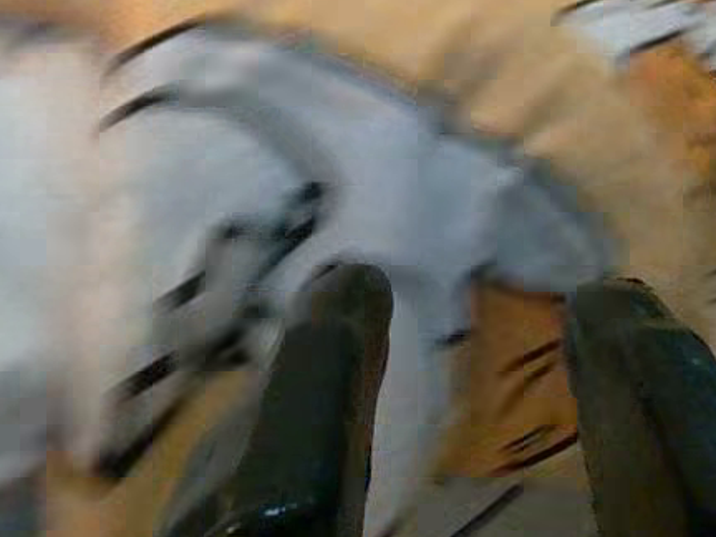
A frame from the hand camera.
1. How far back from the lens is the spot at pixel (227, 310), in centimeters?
about 24.5 cm
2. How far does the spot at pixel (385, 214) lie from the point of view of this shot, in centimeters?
about 27.5 cm
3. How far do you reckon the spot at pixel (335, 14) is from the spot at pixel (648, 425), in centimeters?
about 23.4 cm
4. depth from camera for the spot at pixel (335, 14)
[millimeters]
about 265 mm
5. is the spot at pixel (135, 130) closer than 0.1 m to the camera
no
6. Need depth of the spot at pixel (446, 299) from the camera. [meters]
about 0.303 m
